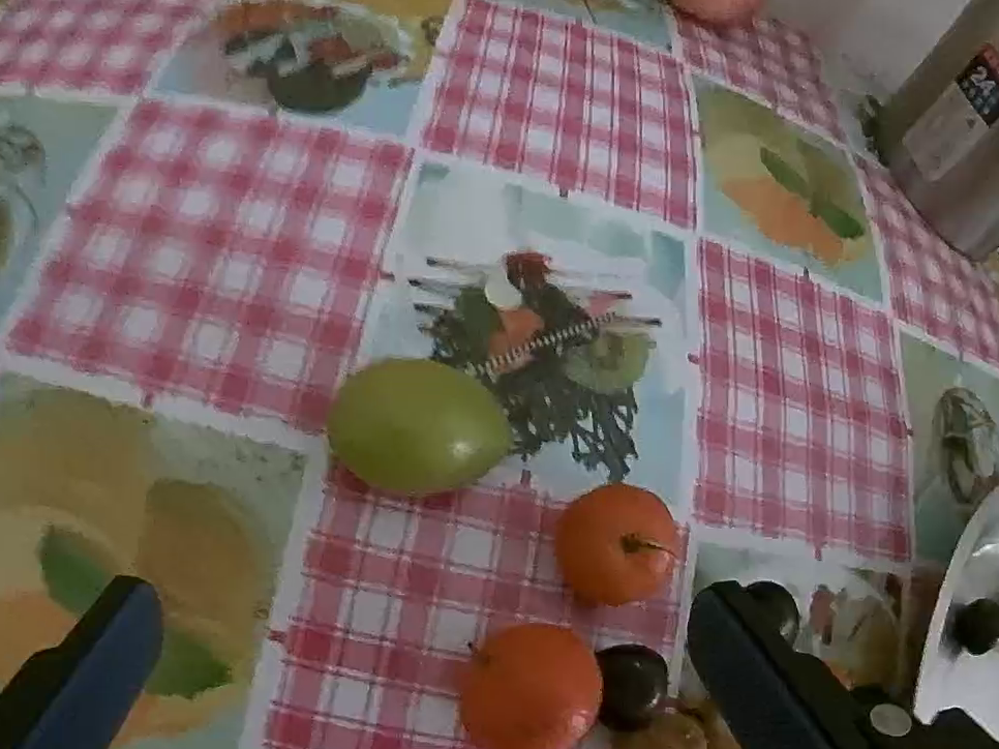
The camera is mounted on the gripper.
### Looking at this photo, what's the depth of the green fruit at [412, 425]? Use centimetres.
It's about 17.0 centimetres away.

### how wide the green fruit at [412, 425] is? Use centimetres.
Approximately 5.3 centimetres.

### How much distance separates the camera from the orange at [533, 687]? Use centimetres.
About 14.7 centimetres.

